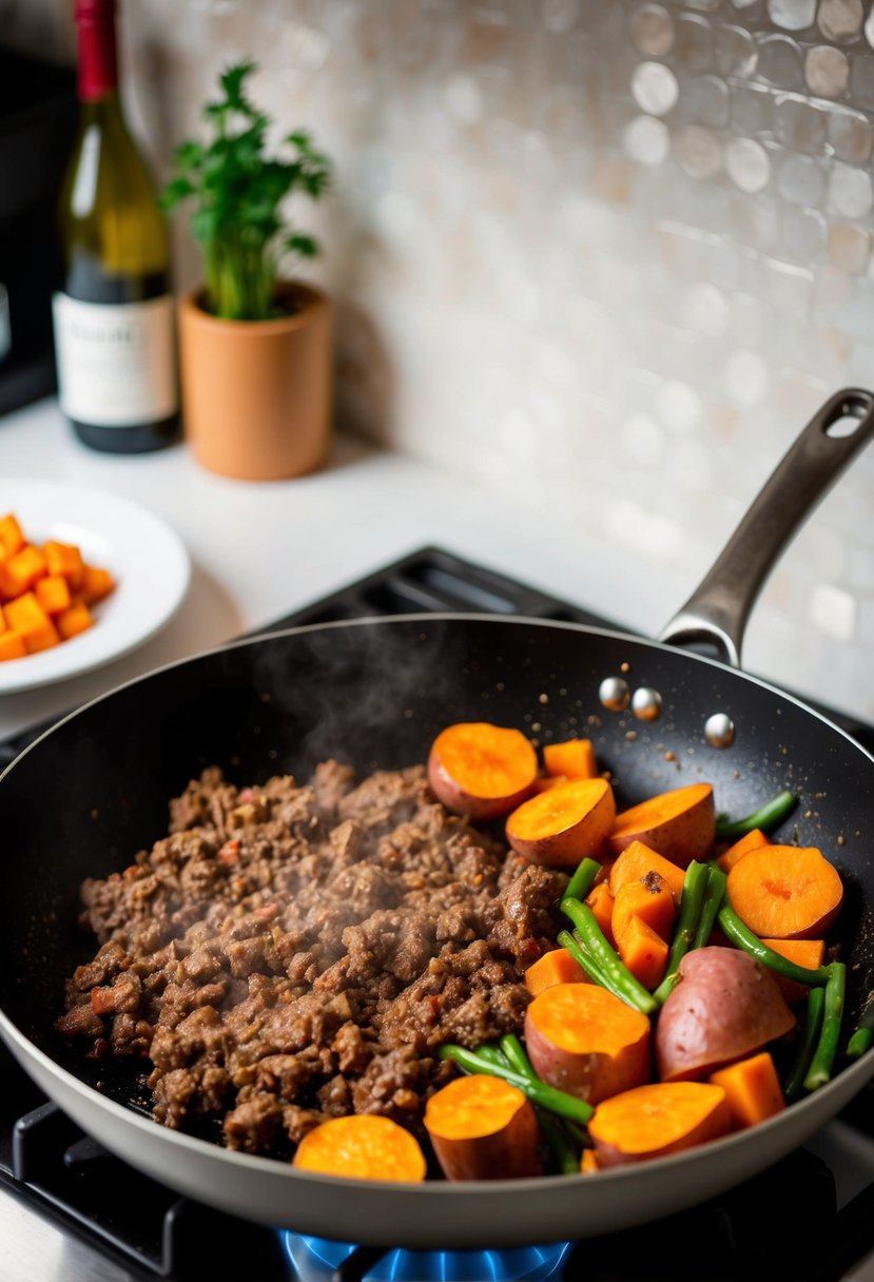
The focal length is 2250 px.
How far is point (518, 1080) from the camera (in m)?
0.765
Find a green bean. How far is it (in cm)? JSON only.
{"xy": [522, 1082], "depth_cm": 76.4}
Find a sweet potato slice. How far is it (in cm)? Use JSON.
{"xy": [658, 1121], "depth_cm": 73.5}
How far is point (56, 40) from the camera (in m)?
1.284
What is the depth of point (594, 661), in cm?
98.3
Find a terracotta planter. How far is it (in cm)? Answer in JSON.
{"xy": [256, 386], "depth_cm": 116.3}
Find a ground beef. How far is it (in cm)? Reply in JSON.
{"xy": [308, 954], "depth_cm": 83.4}
